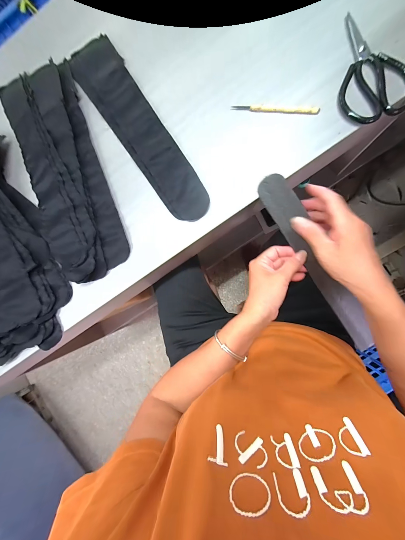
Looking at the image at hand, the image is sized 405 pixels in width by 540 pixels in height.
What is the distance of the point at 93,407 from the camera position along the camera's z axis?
1.143 m

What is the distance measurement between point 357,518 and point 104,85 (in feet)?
2.178

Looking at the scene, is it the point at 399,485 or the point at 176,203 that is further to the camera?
the point at 176,203

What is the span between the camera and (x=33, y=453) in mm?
959

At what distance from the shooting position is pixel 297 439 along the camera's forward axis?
0.704 feet

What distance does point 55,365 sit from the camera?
1.235 meters

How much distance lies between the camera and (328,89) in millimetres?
368

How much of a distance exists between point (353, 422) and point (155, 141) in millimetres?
490

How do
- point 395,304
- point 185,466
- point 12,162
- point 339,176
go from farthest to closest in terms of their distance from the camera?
point 339,176 → point 12,162 → point 395,304 → point 185,466

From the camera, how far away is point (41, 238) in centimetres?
43.4

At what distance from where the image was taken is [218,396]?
0.263 m

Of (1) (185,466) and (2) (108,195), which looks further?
(2) (108,195)

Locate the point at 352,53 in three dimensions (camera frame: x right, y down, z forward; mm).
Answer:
(246, -354, 358)

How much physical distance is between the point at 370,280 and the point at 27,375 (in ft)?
5.240

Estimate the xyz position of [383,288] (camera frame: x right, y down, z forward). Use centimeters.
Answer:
(21.8, 2.3, 26.4)

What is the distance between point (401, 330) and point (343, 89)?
1.259 feet

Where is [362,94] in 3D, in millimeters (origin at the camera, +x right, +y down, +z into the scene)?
(261, -286, 356)

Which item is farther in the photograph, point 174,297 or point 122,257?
point 174,297

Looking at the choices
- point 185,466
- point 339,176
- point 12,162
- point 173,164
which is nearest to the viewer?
point 185,466

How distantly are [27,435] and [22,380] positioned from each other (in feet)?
1.020

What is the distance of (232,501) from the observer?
0.170m

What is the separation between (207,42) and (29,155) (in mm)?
410

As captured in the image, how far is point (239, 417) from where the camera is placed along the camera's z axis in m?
0.238
